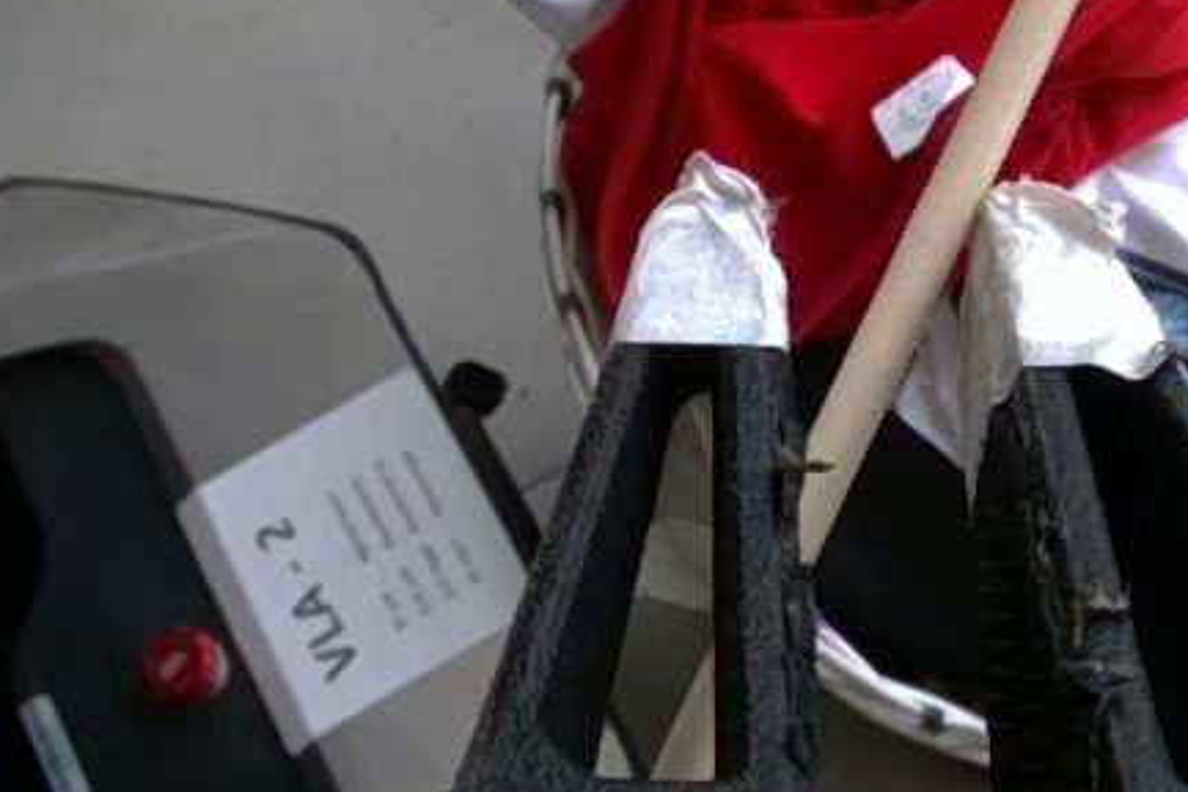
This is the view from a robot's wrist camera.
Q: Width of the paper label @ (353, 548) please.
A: Approximately 9.7 cm.
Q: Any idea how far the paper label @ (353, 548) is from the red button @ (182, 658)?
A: Approximately 6.7 cm.
